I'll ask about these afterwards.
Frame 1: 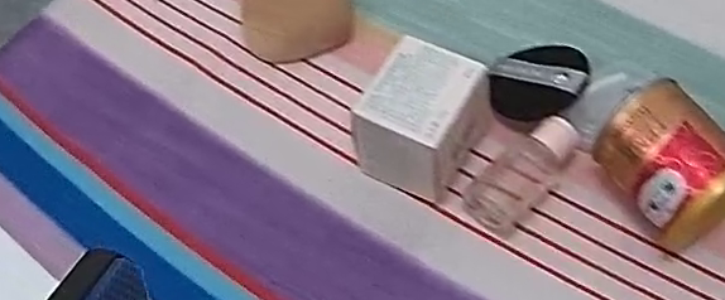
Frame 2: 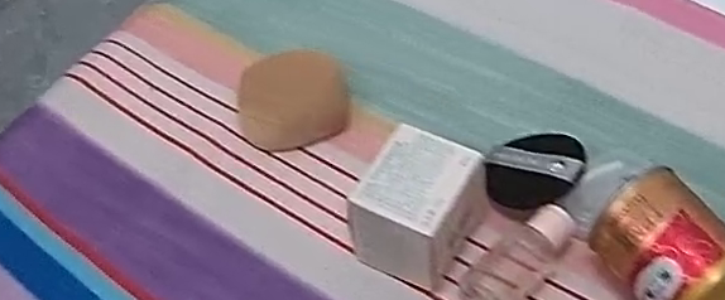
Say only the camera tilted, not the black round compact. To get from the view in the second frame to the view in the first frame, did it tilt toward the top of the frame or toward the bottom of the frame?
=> toward the bottom of the frame
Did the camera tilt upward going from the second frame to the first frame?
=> no
